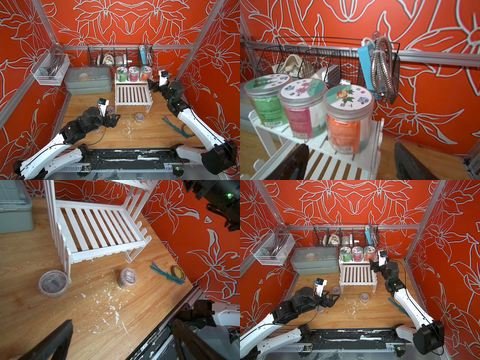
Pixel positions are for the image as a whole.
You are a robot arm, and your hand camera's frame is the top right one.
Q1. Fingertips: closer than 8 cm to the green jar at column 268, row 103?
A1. no

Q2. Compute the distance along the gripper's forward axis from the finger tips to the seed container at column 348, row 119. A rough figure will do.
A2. 0.05 m

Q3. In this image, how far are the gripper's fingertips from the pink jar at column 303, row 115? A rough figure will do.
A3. 0.11 m

